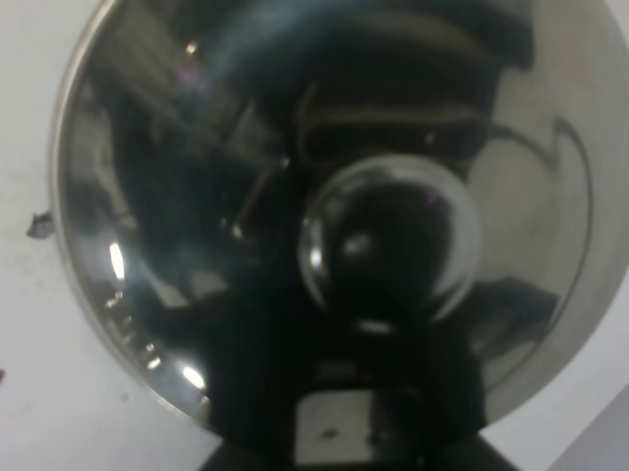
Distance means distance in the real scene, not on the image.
Question: Any idea how far the spot at (28, 78) is from the spot at (21, 455)? Roughly is fine.
Answer: 16 cm.

Question: The spot at (588, 432) and the spot at (92, 26): which of them is farther from the lens?
Answer: The spot at (588, 432).

Question: Would you say the spot at (536, 403) or the spot at (23, 71) is farther from the camera?
Answer: The spot at (536, 403).

Question: In terms of distance from the camera, does the spot at (21, 455) exceed the spot at (28, 78)?
Answer: Yes.

Question: How far apart are the spot at (588, 432) and the spot at (62, 170) in real space, point to point? Roughly is fine.
Answer: 36 cm.

Question: How far is the spot at (92, 26) located from the spot at (536, 403)? Roughly is fine.
Answer: 30 cm.

